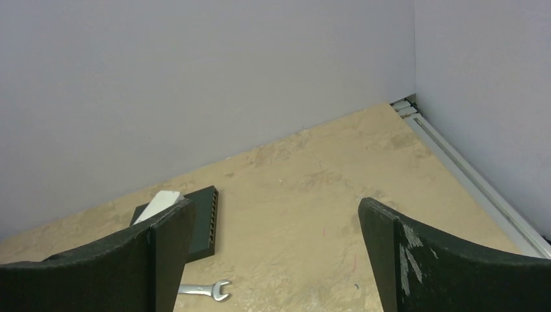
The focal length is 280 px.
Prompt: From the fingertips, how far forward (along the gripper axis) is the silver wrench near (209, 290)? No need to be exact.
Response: around 7 centimeters

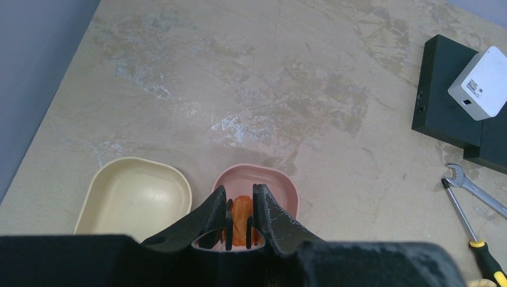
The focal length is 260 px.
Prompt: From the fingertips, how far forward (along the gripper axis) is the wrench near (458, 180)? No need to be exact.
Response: around 14 centimeters

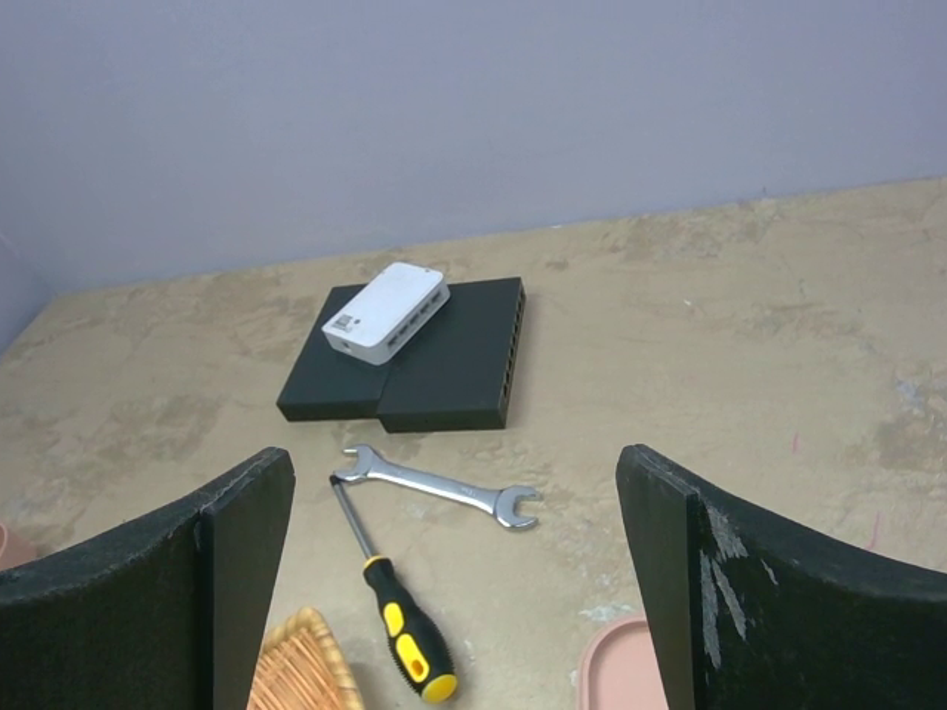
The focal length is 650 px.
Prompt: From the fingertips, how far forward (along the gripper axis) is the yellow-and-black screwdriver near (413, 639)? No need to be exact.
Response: around 5 centimeters

